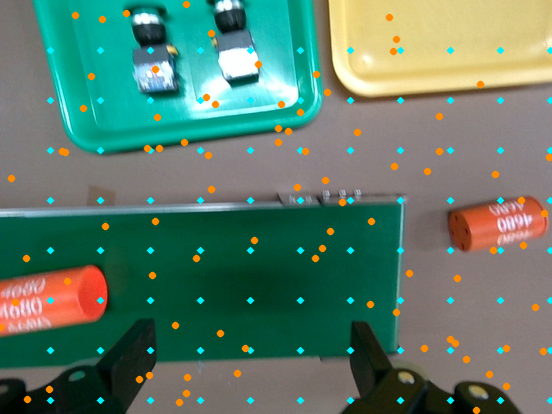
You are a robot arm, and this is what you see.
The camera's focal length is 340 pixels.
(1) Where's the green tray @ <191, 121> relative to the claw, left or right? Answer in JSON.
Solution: {"result": "left"}
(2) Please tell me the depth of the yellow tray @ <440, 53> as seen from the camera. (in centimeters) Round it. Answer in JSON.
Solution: {"result_cm": 34}
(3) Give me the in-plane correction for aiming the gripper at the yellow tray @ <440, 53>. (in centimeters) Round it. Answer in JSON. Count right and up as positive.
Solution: {"right_cm": 18, "up_cm": 20}
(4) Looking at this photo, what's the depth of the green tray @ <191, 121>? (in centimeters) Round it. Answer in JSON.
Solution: {"result_cm": 34}
